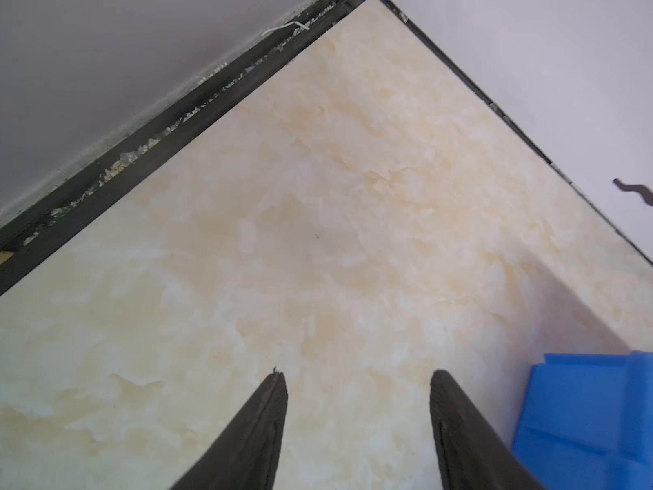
The spot at pixel (557, 362) nearer to the lens than the spot at pixel (542, 39)? yes
6in — is the spot at pixel (410, 203) closer than that to the camera? no
How long would a straight line from the spot at pixel (304, 83) to the spot at pixel (229, 294) be? [inches] The estimated distance from the spot at pixel (229, 294) to the spot at pixel (304, 83) is 7.7in.
Please estimate how far the spot at pixel (410, 203) lies from the spot at pixel (645, 116). [inches] The direct distance between the spot at pixel (410, 203) and the spot at pixel (645, 116) works out to 12.6in.
